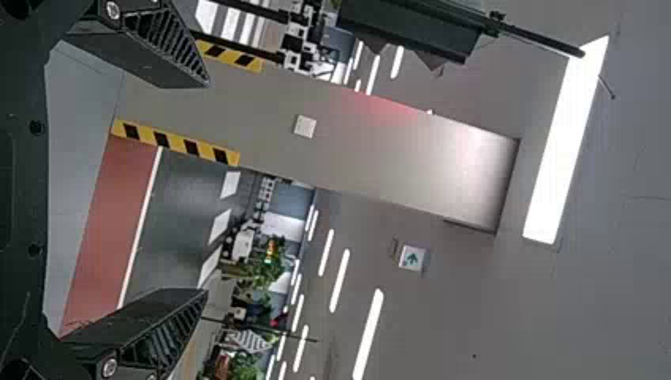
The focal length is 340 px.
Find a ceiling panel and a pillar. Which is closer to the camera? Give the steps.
Ceiling panel: at (565, 149), depth ≈ 198.1 cm
Pillar: at (317, 138), depth ≈ 220.9 cm
Depths: 198.1 < 220.9
Closer to the camera: ceiling panel
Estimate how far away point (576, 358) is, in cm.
160.9
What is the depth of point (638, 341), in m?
1.385
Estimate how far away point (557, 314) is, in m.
1.762
